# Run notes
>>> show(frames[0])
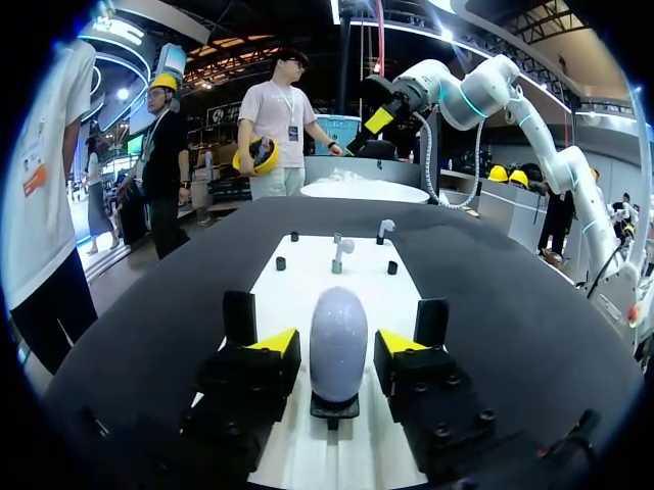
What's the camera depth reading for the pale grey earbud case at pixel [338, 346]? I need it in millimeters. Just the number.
72
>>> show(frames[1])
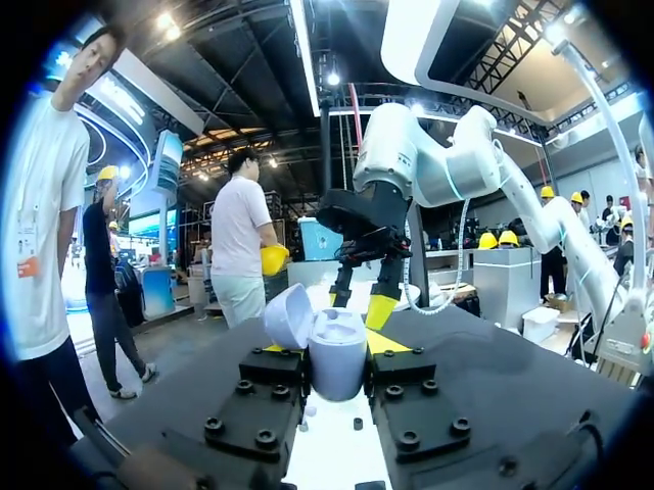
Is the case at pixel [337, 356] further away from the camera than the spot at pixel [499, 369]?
no
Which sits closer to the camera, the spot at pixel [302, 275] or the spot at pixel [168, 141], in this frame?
spot at pixel [302, 275]
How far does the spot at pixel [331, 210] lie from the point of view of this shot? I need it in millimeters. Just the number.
247
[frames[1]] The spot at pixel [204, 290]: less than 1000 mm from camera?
no
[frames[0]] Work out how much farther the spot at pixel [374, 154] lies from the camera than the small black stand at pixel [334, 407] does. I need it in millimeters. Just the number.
1260
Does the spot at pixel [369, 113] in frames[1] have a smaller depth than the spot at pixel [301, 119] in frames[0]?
no
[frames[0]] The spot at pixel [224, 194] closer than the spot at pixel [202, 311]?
no
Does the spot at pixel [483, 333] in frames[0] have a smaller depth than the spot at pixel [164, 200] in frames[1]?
yes
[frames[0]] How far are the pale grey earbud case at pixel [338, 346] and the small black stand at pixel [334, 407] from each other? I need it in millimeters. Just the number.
30
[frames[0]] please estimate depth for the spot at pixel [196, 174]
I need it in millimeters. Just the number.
3194
